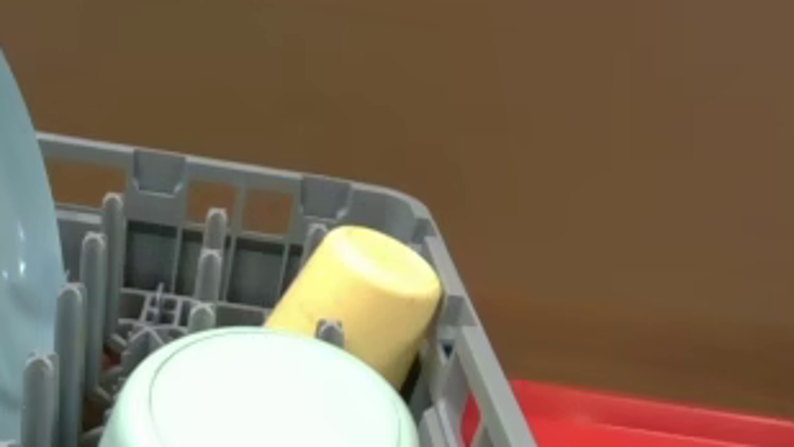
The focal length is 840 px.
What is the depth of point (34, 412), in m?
0.29
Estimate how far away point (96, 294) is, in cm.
38.0
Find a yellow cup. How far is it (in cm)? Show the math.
Pixel: (366, 286)
Edges: (302, 269), (428, 326)
Apparent size = √((428 - 302)² + (326 - 269)²) = 138 px
Physical size ≈ 5.9 cm
Distance = focal length · physical size / apparent size = 840 · 5.9 / 138 = 35.9 cm
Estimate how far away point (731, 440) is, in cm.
47.6
